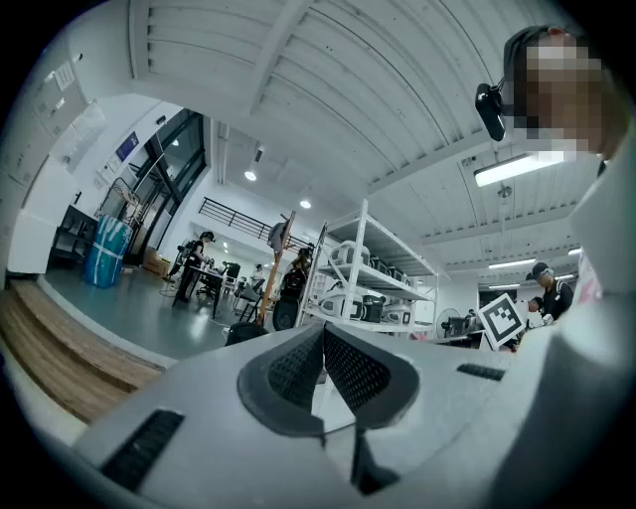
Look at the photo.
The spot at pixel (294, 130) is it farther from camera than the spot at pixel (227, 139)?
A. No B. Yes
A
Say whether the spot at pixel (414, 156) is located less than 2 ft from the camera that shot this.
A. No B. Yes
A
Is the spot at pixel (207, 309) in front of the spot at pixel (192, 348), as seen from the camera?
A. Yes B. No
B
How far does the spot at pixel (326, 132) lie from the point of view of this shot?
A. 5 ft B. 3 ft
A
